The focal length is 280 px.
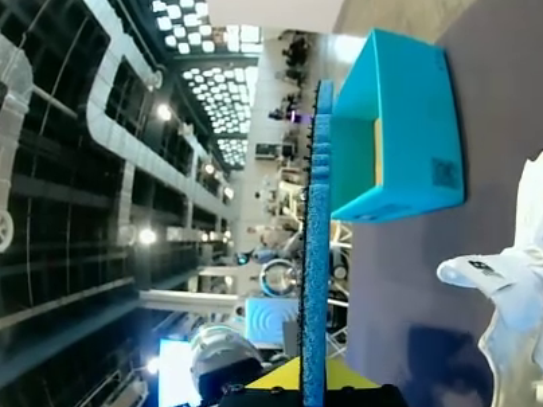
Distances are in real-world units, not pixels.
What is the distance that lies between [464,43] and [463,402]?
0.571 m

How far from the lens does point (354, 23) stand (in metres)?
3.644

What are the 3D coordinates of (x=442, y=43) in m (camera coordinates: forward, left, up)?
(0.400, -0.297, 0.321)

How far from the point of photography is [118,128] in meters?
5.512

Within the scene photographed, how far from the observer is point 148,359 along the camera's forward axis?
626.5 centimetres

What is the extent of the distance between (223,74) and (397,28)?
19.301 ft

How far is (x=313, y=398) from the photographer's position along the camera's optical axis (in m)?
0.069

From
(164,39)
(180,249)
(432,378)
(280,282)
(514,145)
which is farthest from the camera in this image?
(180,249)

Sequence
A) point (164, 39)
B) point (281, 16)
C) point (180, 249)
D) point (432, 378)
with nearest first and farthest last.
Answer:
point (432, 378)
point (281, 16)
point (164, 39)
point (180, 249)

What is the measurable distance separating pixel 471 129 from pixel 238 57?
7764mm

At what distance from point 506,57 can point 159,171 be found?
7800 millimetres

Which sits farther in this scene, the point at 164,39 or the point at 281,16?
the point at 164,39

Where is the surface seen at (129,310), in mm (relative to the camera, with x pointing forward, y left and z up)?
(6012, 3601, -2435)

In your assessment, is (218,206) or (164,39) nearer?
(164,39)

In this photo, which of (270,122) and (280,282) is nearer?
(280,282)

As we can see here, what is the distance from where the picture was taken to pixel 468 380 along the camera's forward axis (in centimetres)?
26.4

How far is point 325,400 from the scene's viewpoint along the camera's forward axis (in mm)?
70

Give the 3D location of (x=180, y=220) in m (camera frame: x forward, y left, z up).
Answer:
(7.805, 2.595, -0.422)

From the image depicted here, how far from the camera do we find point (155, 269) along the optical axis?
709.0cm

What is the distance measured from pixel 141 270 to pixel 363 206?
733.8 cm

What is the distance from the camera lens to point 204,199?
7953 mm

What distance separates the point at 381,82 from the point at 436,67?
0.130m

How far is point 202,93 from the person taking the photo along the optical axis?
24.929 ft
